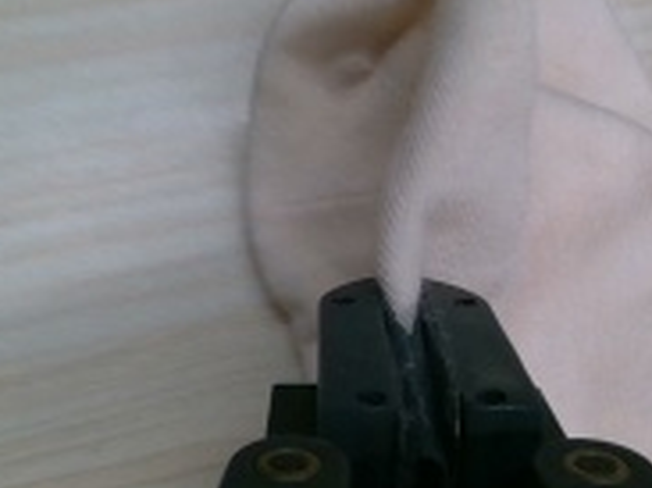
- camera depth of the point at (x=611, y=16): 166 mm
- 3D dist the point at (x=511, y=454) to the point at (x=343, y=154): 68 mm
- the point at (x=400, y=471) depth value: 81 mm
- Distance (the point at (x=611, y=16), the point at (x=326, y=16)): 69 mm
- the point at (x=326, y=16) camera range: 135 mm
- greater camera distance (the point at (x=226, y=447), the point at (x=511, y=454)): The point at (x=226, y=447)
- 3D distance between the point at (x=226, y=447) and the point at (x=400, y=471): 62 mm
